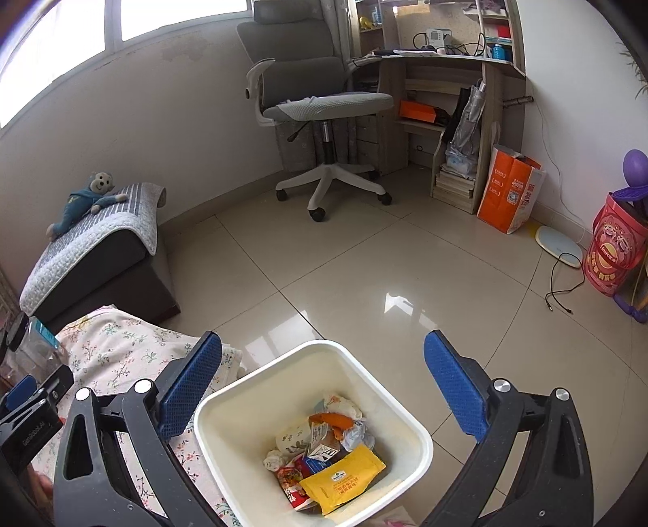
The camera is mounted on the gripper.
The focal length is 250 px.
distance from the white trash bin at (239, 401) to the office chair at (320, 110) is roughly 81.6 cm
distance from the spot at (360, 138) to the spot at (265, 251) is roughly 87.8 cm
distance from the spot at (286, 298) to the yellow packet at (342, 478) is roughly 53.4 cm
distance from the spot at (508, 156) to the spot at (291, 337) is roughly 99.3 cm
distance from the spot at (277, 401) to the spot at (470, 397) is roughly 32.6 cm
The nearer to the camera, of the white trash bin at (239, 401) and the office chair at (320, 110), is the white trash bin.
